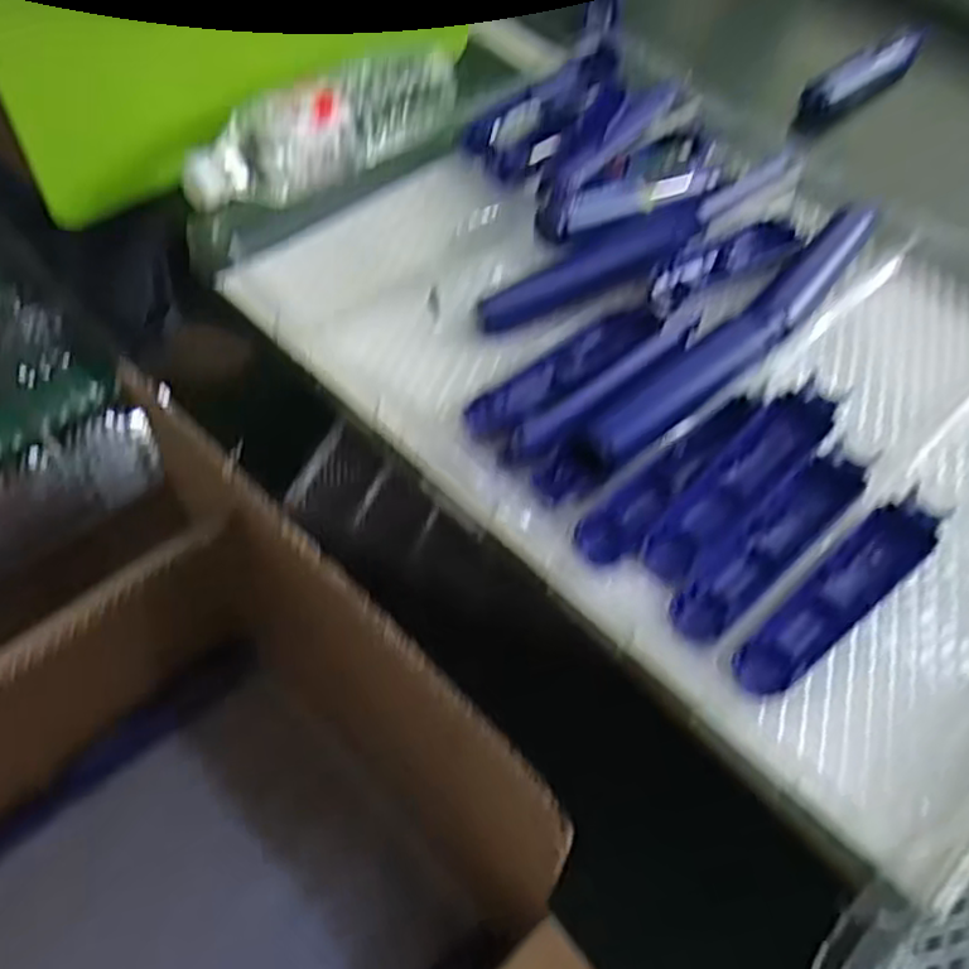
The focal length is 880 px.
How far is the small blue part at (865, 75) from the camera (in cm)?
82.9
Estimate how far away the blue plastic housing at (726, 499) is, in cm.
51.0
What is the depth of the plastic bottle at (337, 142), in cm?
66.8
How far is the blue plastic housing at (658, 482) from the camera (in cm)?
50.8
